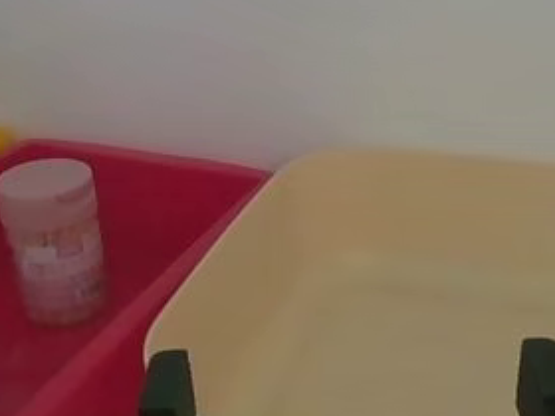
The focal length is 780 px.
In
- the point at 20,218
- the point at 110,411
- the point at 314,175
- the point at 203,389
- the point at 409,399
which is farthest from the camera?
the point at 314,175

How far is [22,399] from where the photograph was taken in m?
0.380

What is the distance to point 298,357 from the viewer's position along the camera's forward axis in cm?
39.9

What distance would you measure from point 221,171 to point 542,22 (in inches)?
7.60

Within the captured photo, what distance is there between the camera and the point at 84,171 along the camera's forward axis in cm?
41.8

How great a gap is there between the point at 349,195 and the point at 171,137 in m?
0.126

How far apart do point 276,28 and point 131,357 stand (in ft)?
0.713

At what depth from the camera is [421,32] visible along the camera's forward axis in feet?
1.386

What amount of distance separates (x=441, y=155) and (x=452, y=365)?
12.1 cm

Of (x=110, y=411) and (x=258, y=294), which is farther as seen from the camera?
(x=258, y=294)

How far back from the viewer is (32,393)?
38.4 cm

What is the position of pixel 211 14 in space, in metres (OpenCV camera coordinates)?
(-0.038, -0.114, 0.460)

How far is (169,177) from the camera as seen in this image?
46.3 cm

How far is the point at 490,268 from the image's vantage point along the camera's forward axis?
447mm

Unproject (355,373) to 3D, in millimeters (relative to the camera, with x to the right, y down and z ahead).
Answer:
(39, 82, 387)

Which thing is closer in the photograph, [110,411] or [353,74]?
[110,411]

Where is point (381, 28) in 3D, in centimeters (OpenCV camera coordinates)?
(5.8, -10.0, 42.9)

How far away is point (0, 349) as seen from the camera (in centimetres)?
41.5

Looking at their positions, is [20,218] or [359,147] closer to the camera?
[20,218]

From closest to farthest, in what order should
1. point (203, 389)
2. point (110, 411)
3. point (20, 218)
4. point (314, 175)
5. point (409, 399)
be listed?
1. point (110, 411)
2. point (203, 389)
3. point (409, 399)
4. point (20, 218)
5. point (314, 175)

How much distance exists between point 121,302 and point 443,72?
22.1cm

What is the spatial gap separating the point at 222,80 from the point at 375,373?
0.658ft

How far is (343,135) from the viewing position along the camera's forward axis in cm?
46.6
